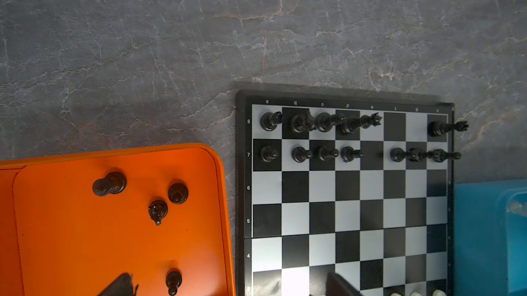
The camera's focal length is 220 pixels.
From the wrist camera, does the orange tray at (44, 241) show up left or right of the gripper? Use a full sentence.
The orange tray at (44, 241) is positioned to the gripper's left.

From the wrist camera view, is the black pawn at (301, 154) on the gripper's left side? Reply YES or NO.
NO

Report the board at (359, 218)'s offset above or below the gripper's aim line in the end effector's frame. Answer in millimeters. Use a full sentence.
In the gripper's own frame, the vertical correction needed to align with the board at (359, 218) is 80 millimeters down.

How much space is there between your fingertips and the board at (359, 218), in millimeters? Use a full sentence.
From the fingertips, the distance to the board at (359, 218) comes to 214 millimeters.

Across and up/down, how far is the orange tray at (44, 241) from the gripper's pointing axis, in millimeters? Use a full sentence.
To line the gripper up with the orange tray at (44, 241) in its own frame, it should move 168 millimeters to the left and 65 millimeters down.

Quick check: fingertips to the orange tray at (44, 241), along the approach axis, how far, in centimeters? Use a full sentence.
Along where the gripper points, the separation between its tips and the orange tray at (44, 241) is 9 centimeters.

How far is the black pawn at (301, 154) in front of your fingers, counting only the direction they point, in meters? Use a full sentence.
The approach-axis offset between the TCP and the black pawn at (301, 154) is 0.14 meters.

